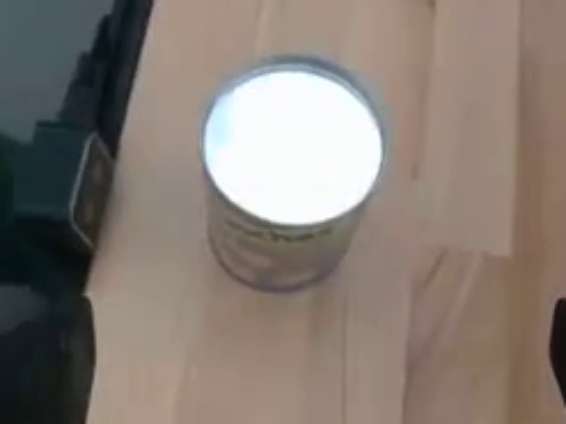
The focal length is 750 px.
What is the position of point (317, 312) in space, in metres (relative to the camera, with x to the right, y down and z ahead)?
(0.015, 0.046, 0.342)

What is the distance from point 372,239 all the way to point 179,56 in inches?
5.34

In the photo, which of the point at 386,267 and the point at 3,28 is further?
the point at 3,28

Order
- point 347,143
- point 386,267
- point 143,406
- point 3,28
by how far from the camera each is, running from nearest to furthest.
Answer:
point 347,143
point 143,406
point 386,267
point 3,28

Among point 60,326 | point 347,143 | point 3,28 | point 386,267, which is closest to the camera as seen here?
point 60,326

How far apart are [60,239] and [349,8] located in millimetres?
198

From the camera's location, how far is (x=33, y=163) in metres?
0.300

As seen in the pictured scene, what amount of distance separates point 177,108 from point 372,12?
117mm

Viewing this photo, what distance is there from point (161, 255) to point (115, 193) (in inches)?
1.50

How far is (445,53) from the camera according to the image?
0.393m

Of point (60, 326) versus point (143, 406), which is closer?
point (60, 326)

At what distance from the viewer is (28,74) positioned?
126.2 cm

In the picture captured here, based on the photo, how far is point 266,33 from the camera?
389 mm

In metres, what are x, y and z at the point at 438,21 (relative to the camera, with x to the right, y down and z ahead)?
(0.083, -0.102, 0.399)

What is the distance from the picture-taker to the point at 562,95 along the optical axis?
38.9 cm

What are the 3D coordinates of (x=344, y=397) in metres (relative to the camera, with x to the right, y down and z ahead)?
(0.027, 0.081, 0.330)

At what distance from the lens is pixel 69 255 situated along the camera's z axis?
32.2 centimetres

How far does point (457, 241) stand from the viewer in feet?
1.175

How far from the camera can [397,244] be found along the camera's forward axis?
1.166 ft

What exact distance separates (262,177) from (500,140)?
16.7 centimetres

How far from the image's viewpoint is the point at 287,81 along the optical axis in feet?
0.895

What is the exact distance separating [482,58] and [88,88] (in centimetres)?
20.3

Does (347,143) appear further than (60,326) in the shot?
Yes
